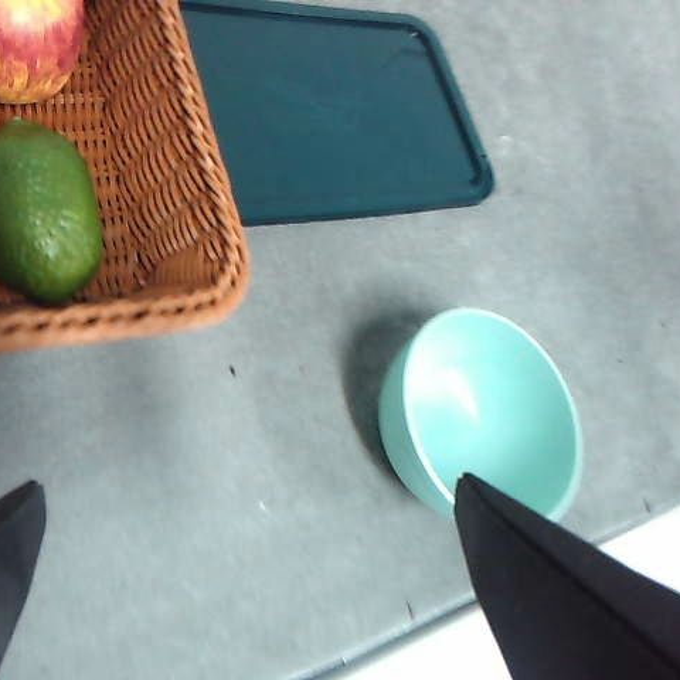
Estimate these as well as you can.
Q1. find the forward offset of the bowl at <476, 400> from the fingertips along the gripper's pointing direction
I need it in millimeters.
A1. Approximately 268 mm.

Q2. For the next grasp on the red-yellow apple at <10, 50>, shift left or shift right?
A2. Left for the red-yellow apple at <10, 50>.

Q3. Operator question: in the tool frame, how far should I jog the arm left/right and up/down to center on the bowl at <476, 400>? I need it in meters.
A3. Shift 0.142 m right and 0.109 m down.

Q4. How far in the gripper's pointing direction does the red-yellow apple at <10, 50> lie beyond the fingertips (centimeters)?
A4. Approx. 20.9 cm.

